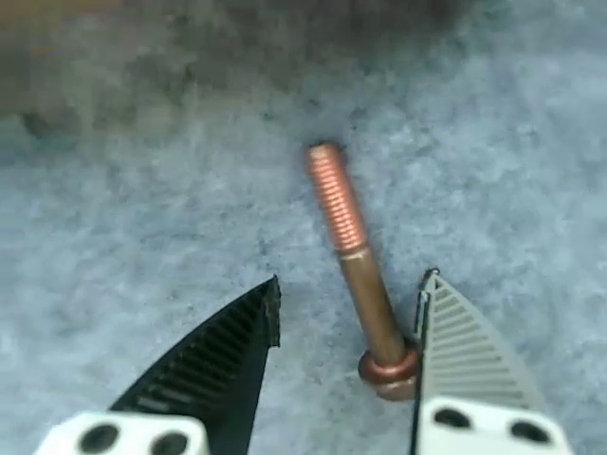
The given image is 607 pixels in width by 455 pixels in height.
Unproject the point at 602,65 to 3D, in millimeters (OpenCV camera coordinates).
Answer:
(75, -40, 106)

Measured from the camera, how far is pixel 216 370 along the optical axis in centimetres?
9.3

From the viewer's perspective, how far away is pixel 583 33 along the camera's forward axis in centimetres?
10.4

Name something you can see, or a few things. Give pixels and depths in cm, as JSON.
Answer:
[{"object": "loose bolt", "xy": [365, 275], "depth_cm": 12.1}]

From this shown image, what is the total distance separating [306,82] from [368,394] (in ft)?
0.327

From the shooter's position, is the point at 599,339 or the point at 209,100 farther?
the point at 599,339

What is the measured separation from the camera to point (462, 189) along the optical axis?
0.386ft

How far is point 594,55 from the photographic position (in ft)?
0.346

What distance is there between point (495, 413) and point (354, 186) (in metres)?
0.064

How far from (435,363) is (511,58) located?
76mm

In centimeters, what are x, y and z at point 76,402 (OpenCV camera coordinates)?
(-7.6, 5.9, 14.5)

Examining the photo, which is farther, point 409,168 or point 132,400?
point 409,168

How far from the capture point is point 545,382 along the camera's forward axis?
5.46 inches

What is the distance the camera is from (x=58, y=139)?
0.115 metres

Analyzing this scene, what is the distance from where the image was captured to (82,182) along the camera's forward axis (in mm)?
118

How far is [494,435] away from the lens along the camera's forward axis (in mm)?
74

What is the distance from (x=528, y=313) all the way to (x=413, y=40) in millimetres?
87

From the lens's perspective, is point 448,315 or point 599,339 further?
point 599,339
